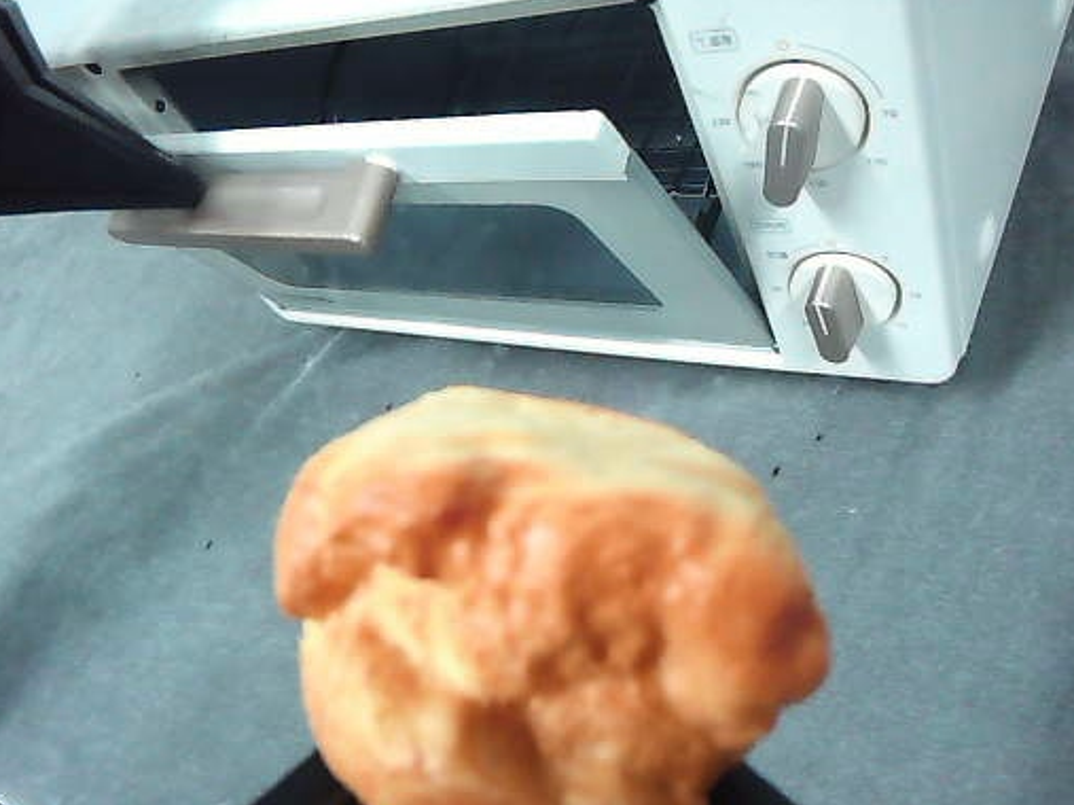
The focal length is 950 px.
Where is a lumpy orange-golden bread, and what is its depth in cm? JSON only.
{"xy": [551, 598], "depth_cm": 7.8}
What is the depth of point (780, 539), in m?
0.085
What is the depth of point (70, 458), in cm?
60.6
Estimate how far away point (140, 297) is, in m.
0.671
